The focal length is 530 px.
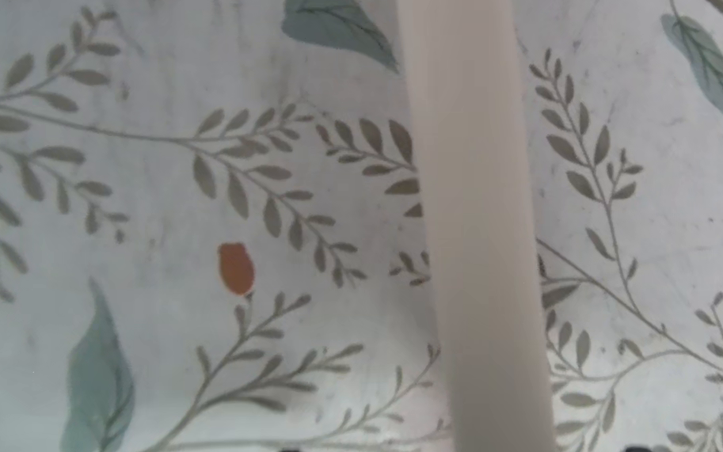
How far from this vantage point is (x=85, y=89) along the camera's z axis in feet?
0.368

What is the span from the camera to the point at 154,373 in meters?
0.122

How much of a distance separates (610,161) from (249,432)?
0.094m

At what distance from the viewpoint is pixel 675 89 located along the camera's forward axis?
105mm

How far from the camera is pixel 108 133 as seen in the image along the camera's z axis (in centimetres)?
11.3

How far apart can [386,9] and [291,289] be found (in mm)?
57

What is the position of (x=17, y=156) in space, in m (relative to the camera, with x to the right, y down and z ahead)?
(-0.062, -0.013, 0.115)

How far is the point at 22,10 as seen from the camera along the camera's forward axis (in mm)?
110

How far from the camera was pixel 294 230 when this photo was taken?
11.5 cm

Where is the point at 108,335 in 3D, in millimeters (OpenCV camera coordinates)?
(-48, 20, 121)

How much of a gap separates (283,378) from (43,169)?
5.9cm

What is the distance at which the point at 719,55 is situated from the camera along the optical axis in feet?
0.339

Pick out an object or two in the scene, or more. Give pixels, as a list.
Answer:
- wooden-handled utensil (477, 199)

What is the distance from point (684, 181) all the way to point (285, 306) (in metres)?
0.092

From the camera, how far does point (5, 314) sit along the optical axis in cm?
12.1
